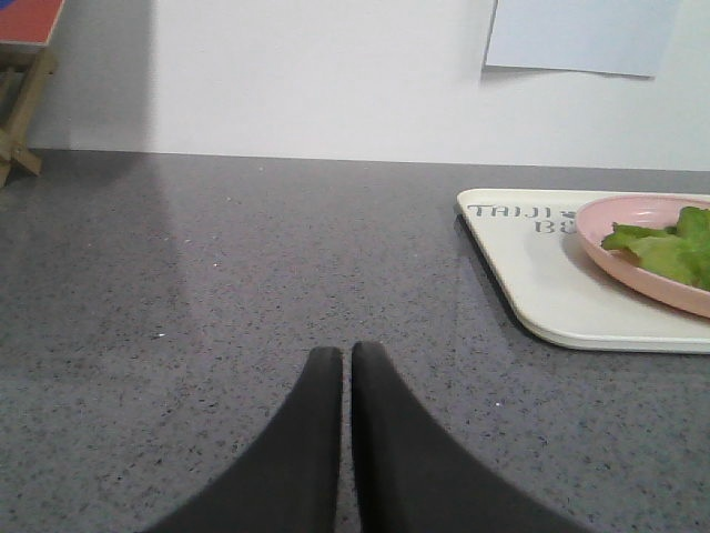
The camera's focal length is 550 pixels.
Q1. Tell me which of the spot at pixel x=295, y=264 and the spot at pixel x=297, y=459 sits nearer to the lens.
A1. The spot at pixel x=297, y=459

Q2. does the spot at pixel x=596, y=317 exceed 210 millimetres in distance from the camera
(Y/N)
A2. Y

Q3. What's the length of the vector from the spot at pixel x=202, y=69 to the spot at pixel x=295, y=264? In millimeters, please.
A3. Roughly 365 millimetres

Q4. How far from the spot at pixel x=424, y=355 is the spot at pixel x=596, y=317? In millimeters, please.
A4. Roughly 127 millimetres

